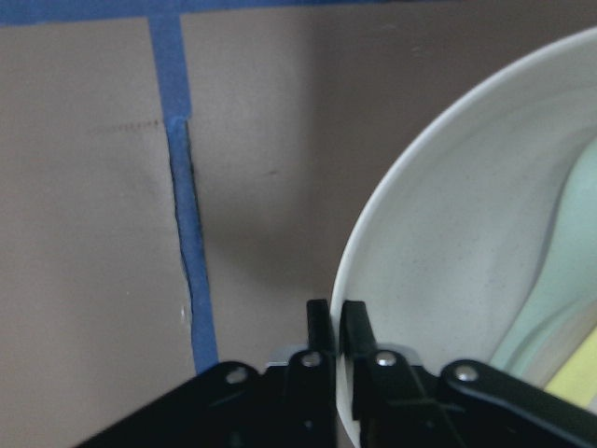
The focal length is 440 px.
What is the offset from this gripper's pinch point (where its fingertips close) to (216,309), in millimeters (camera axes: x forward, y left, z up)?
(18, 48, 3)

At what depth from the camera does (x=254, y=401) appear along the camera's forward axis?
0.288 feet

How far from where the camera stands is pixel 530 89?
13.6cm

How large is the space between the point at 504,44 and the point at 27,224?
0.594 feet

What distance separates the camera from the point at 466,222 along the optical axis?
157 millimetres

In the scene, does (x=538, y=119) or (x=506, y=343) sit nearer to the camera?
(x=538, y=119)

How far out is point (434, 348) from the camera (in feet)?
0.577

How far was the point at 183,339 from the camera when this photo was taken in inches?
7.12

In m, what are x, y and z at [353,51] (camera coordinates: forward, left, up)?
(0.146, -0.016, 0.057)

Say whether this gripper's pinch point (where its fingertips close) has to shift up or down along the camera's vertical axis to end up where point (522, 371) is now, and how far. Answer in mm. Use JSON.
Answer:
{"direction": "down", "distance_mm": 22}

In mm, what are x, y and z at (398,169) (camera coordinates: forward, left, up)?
(141, -30, 17)

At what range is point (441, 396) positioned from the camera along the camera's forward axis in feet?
0.293

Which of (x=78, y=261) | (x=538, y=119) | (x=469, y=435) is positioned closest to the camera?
(x=469, y=435)

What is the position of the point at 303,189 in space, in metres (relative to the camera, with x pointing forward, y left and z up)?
(0.162, 0.001, 0.012)

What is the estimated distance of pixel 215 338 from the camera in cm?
18.2

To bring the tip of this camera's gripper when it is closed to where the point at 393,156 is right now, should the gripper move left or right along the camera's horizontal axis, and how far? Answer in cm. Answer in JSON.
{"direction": "right", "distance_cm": 2.0}

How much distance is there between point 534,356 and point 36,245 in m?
0.199

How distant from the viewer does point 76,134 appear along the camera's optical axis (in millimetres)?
150

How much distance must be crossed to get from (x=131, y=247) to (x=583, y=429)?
0.149 metres

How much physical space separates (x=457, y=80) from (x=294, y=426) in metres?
0.124

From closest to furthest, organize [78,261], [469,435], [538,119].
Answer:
1. [469,435]
2. [538,119]
3. [78,261]

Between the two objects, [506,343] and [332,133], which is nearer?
[332,133]

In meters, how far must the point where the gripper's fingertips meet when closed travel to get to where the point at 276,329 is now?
0.033

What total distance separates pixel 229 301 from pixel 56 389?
87mm

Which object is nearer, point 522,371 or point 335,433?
point 335,433

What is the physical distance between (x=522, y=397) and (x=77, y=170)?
0.153 meters

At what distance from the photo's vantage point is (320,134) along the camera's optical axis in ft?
0.509
